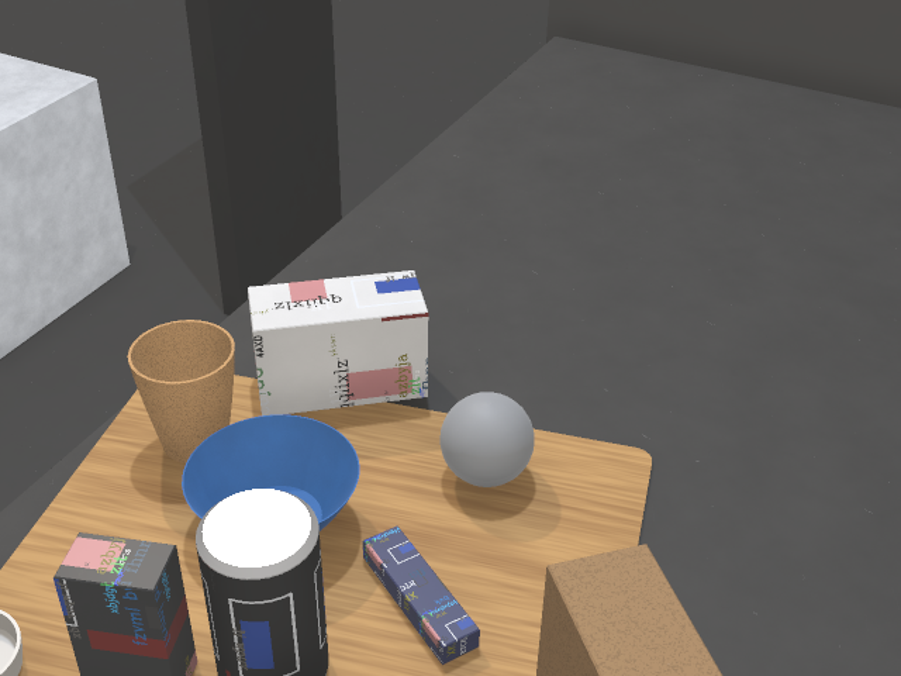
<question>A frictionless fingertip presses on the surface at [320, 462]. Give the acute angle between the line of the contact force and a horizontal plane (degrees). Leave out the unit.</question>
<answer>33</answer>
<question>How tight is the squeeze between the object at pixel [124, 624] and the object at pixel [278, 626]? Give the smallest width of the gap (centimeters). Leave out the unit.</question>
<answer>1.4</answer>
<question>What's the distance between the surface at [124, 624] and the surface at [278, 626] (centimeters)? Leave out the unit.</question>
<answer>8.5</answer>
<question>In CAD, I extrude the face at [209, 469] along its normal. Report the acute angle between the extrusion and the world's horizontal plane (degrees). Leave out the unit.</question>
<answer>31</answer>
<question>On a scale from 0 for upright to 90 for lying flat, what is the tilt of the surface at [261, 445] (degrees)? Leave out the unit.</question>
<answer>32</answer>
